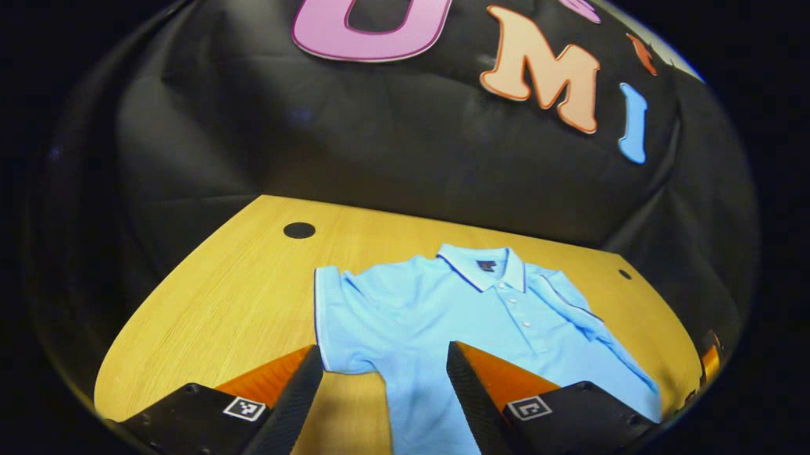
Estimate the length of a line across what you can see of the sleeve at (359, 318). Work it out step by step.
True span ~ 9.7 cm
Opposite edges: (314, 320), (404, 317)
Apparent span = sqrt((404 - 314)**2 + (320 - 317)**2) = 90 px
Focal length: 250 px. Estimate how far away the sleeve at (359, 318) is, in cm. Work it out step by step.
Distance from the camera = focal length * true span / apparent span = 250 * 9.7 / 90 = 26.9 cm
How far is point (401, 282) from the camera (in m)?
0.325
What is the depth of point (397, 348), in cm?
22.7
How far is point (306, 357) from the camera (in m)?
0.122
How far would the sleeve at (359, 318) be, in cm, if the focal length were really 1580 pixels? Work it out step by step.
Distance from the camera = focal length * true span / apparent span = 1580 * 9.7 / 90 = 170.3 cm
